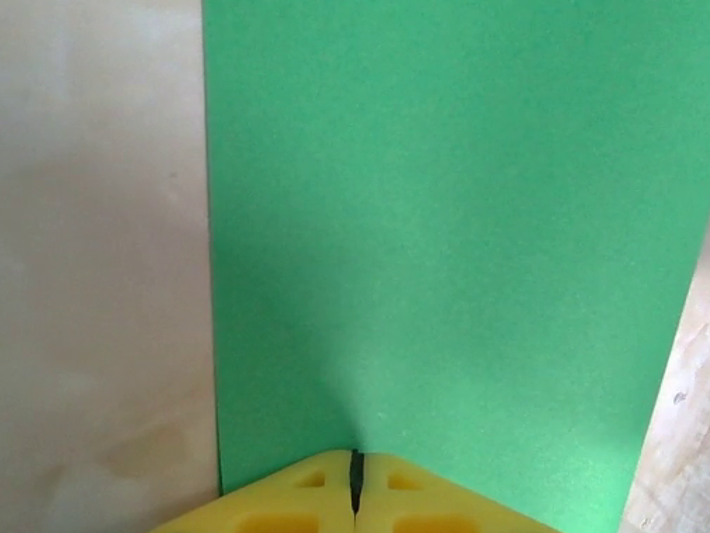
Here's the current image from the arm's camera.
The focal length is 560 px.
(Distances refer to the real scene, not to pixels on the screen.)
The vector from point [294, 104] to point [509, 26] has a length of 3.8 centimeters.
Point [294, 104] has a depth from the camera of 6.4 centimeters.
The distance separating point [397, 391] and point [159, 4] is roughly 6.4 centimeters.
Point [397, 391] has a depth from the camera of 9.0 centimeters.
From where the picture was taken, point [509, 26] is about 8.1 centimeters away.
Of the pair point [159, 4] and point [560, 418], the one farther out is point [560, 418].
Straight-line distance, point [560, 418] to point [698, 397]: 14.4 centimeters.
